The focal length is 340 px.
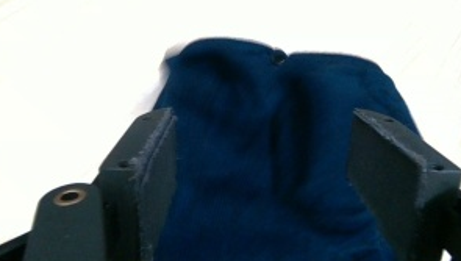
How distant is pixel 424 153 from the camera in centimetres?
7.5

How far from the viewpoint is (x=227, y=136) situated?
9.63 inches

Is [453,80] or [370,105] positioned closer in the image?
[370,105]

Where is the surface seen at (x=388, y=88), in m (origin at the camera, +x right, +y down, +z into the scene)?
(0.127, -0.034, 0.270)

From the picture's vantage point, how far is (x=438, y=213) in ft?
0.23

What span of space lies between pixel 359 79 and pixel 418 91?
2.04 inches

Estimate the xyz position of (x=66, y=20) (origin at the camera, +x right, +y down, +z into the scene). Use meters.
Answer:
(-0.151, -0.101, 0.306)

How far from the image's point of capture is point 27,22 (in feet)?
1.00

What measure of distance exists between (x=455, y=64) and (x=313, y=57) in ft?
0.42

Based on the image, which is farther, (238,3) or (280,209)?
(238,3)

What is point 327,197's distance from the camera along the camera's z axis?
21.8cm

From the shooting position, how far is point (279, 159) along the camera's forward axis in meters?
0.24

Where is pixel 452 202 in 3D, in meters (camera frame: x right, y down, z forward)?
(0.046, 0.015, 0.071)

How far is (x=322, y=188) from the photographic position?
221mm

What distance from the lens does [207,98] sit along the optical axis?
25.7cm

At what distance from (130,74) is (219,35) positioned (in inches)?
3.40

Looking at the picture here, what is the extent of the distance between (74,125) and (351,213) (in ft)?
0.66

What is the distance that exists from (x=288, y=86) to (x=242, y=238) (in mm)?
120

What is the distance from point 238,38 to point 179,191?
14.9 cm

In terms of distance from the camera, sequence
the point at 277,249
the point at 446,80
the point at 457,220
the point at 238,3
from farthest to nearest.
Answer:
the point at 238,3
the point at 446,80
the point at 277,249
the point at 457,220

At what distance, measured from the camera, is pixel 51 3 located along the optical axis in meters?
0.32

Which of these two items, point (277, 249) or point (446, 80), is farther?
point (446, 80)

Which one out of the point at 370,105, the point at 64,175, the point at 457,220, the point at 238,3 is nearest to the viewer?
the point at 457,220
